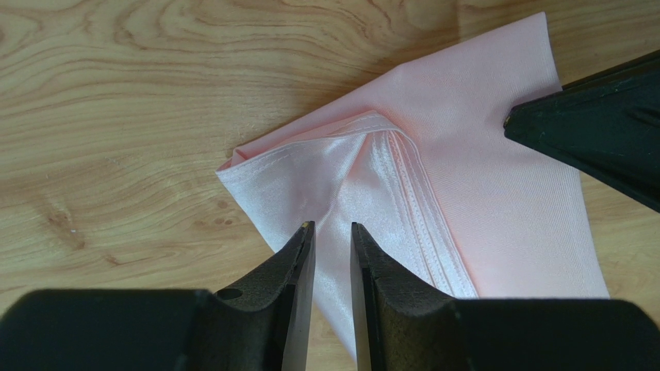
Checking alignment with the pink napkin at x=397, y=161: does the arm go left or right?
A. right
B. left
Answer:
A
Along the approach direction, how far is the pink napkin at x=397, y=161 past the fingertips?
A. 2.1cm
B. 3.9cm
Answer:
B
